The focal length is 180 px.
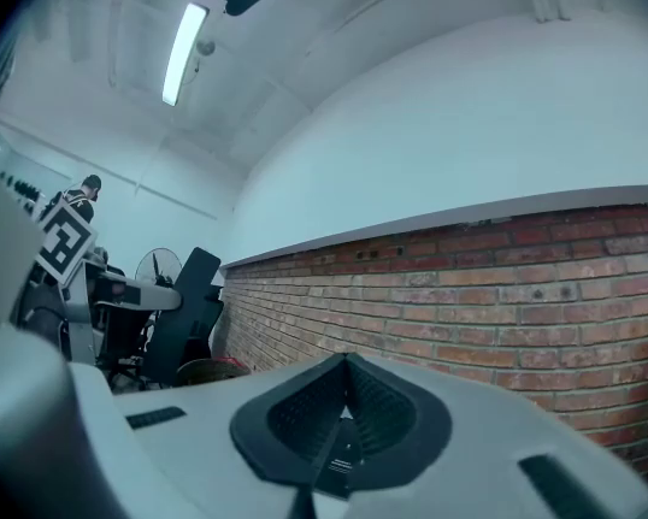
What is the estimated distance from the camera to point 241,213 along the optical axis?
219.3 cm

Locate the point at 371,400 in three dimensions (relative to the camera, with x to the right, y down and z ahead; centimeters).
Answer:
(2.3, 7.3, 7.7)

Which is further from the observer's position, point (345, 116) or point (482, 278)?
point (345, 116)

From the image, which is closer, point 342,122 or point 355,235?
point 355,235

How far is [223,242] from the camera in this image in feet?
8.189

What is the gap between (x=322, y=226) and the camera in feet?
2.737

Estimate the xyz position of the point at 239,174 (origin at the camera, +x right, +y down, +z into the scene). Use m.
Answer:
(-1.508, -1.491, 2.940)

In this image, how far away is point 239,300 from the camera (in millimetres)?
1755

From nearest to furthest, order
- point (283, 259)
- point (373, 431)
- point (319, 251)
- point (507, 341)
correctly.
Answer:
point (373, 431), point (507, 341), point (319, 251), point (283, 259)

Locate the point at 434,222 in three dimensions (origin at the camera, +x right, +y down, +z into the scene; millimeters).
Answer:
(347, -122, 509)

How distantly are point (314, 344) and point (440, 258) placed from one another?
669mm

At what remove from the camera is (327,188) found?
0.920 meters

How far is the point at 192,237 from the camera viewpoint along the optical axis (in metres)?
2.338

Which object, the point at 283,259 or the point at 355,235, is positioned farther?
the point at 283,259

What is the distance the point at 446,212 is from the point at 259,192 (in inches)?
75.10

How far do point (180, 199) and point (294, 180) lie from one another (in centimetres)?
215.3

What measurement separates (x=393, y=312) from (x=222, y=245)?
260.8 cm

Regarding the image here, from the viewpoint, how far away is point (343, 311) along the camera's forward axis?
30.29 inches

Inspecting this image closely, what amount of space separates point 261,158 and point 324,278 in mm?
2561

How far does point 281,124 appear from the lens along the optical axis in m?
1.973

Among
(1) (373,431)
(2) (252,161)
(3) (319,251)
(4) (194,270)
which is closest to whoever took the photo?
(1) (373,431)

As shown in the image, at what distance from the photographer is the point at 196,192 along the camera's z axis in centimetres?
245.3

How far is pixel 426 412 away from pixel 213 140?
11.490 ft
